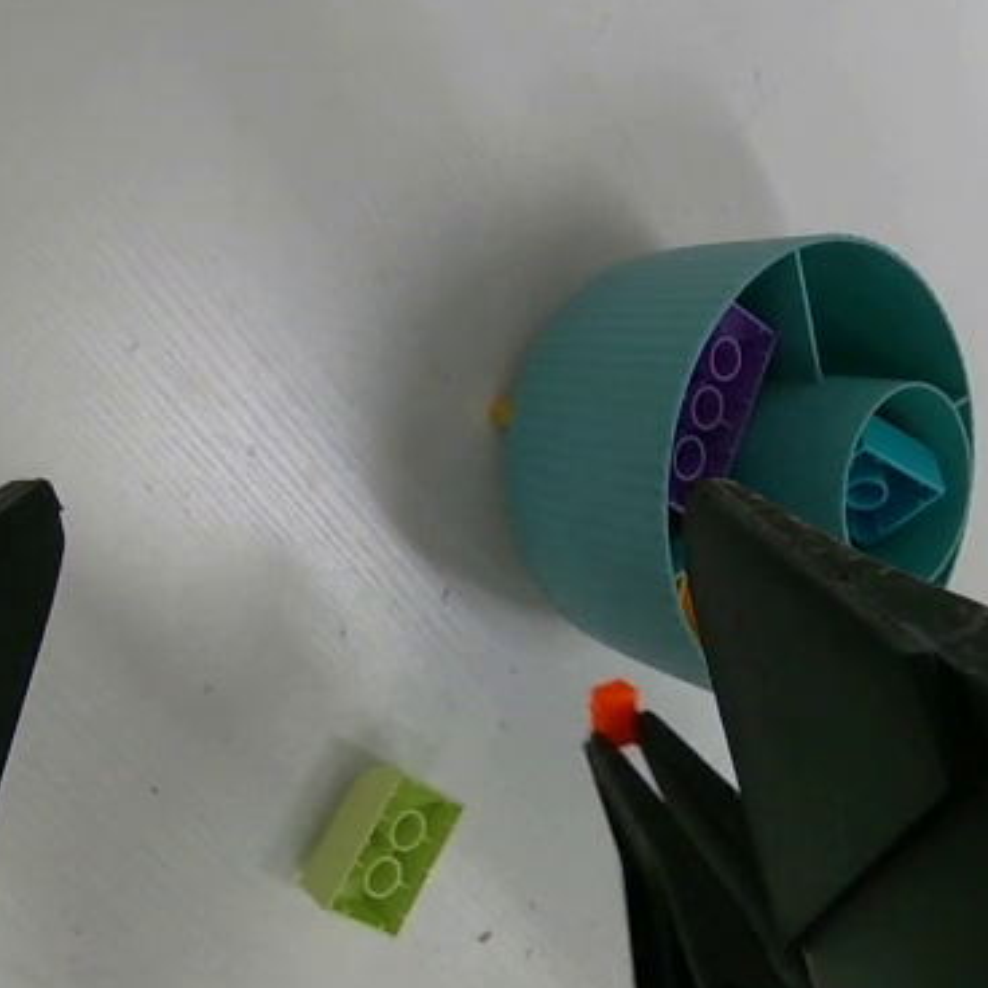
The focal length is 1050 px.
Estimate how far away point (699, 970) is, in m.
0.206
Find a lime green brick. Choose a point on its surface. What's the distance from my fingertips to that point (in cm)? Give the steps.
Where the fingertips would meet: pixel (363, 503), depth ~ 14.9 cm
Lime green brick: pixel (393, 822), depth ~ 33.2 cm
Ahead = object depth - fingertip depth = 33.2 - 14.9 = 18.3 cm
Right of the fingertips ~ 0.2 cm
Down from the fingertips ~ 12.2 cm
Total distance = sqrt(ahead**2 + right**2 + down**2) = sqrt(18.3**2 + 0.2**2 + 12.2**2) = 22.0 cm
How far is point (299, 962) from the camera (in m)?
0.342
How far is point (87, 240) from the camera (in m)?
0.293
